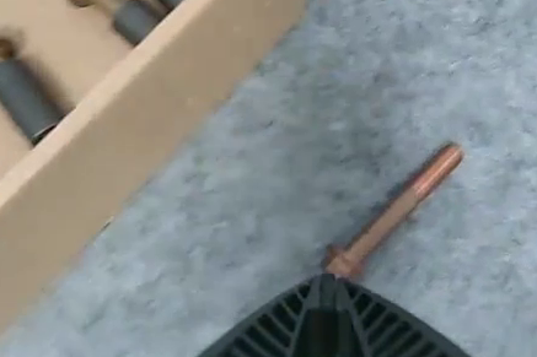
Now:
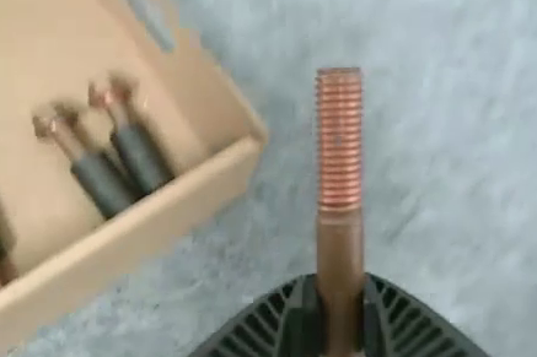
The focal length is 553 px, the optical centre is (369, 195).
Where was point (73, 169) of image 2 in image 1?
[115, 27]
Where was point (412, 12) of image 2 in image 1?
out of view
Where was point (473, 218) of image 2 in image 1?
out of view
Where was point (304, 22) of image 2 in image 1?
out of view
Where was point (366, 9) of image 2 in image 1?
out of view
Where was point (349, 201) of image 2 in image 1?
moved
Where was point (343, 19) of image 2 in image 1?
out of view
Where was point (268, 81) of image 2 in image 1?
out of view
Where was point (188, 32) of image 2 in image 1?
out of view
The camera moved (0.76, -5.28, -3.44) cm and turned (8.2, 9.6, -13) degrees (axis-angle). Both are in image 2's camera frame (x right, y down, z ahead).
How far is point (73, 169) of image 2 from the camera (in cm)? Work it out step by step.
Match in image 1: (115, 27)
Lens distortion: small
Without the rotation = (115, 27) rotated by (-8.2, -9.6, 13) degrees = (46, 34)
Disparity in y = 34 - 169 = -135 px
Pixels from centre = 34 - 195 = -161 px
Depth = (focal length × move down - pixels from centre × move ahead) / disparity = (553 × (-5.28) - (-161) × (-3.44)) / (-135) = (-2919.84 - 553.84) / (-135) = -3473.68 / (-135) = 25.7 cm
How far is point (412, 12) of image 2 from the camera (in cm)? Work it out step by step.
Match in image 1: out of view, so can't triangulate
Estimated depth ≈ 34.9 cm
